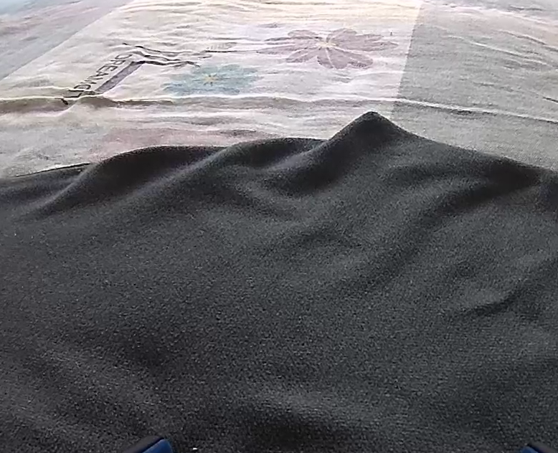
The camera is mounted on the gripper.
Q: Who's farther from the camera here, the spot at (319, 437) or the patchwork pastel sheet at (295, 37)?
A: The patchwork pastel sheet at (295, 37) is further away.
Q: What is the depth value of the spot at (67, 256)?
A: Depth: 21 cm.
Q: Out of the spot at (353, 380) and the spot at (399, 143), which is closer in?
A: The spot at (353, 380) is in front.
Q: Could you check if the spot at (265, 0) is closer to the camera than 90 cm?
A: Yep.
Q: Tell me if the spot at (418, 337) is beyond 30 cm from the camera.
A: Nope.
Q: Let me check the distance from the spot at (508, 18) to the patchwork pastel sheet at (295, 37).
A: Somewhere around 24 cm.
